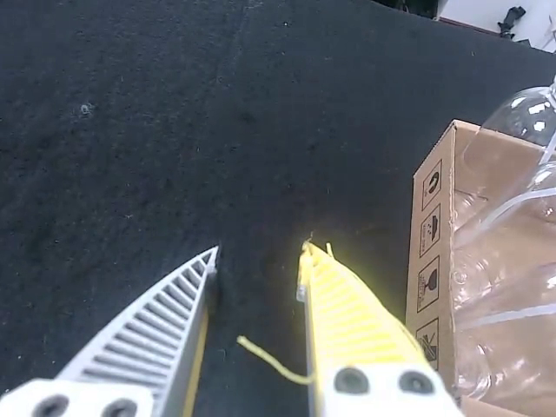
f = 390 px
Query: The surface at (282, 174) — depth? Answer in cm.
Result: Approximately 27.2 cm.
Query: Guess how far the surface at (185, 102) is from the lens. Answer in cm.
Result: Approximately 30.8 cm.
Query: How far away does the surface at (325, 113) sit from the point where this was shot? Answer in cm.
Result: Approximately 31.3 cm.
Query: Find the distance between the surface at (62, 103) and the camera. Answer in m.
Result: Approximately 0.301 m.
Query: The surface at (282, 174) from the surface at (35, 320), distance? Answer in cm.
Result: Approximately 16.7 cm.
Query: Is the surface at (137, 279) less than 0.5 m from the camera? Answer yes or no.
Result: Yes.
